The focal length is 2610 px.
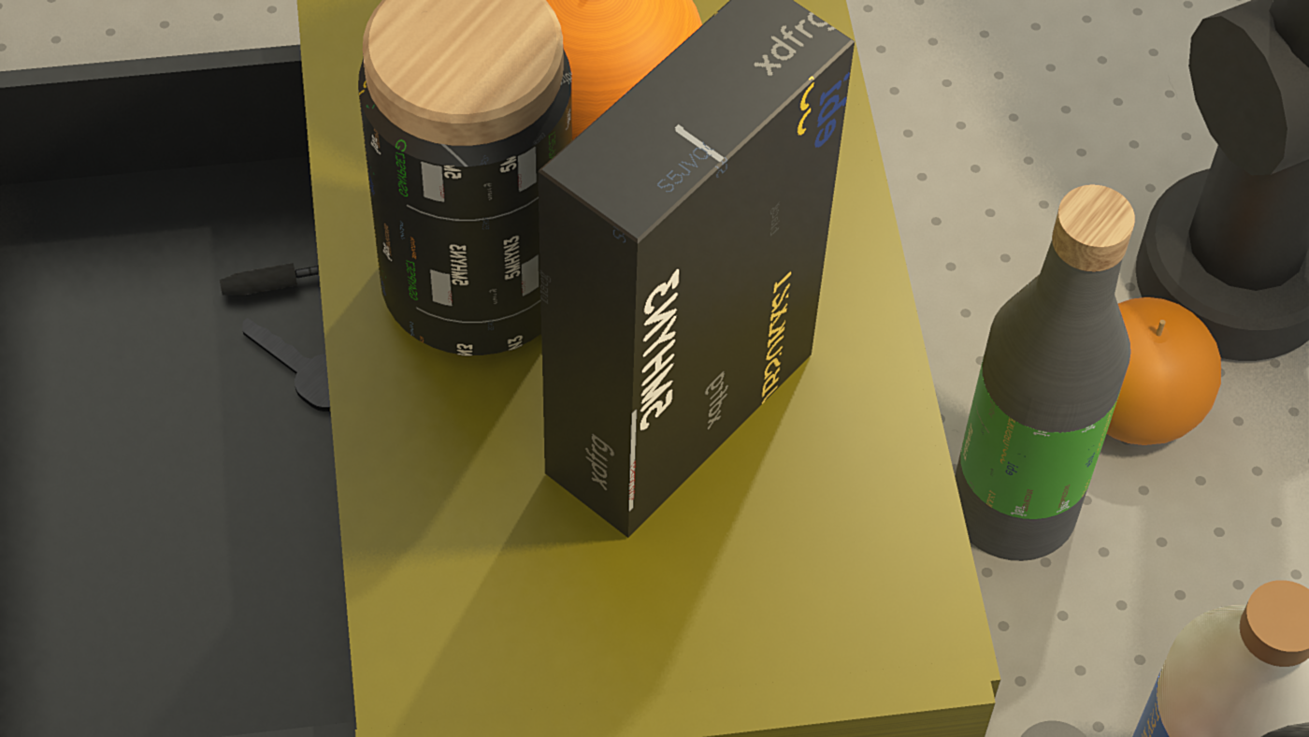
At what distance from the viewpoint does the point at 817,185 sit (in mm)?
807

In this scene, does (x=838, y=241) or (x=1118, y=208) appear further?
(x=1118, y=208)

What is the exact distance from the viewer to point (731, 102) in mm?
746

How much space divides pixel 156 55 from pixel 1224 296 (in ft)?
1.82

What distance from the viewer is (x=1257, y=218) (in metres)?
1.20

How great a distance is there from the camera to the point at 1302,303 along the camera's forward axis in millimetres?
1245

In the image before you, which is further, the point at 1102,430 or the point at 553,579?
the point at 1102,430

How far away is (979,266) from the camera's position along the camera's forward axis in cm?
129.5

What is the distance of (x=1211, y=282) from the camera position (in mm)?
1250

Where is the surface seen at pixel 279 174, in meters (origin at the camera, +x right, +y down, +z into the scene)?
(-0.151, -0.078, 1.054)

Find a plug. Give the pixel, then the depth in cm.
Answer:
(265, 279), 101.6 cm

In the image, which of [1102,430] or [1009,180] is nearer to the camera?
[1102,430]

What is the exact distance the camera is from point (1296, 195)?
3.882ft

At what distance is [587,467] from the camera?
0.85 meters

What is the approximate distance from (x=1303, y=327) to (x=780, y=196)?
54.0 cm

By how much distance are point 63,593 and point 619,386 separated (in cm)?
27.2

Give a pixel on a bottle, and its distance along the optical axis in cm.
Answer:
(1048, 386), 108.5 cm

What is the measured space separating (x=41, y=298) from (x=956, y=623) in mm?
393

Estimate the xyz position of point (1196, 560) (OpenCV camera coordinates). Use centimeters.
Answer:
(25.1, 8.9, 120.9)
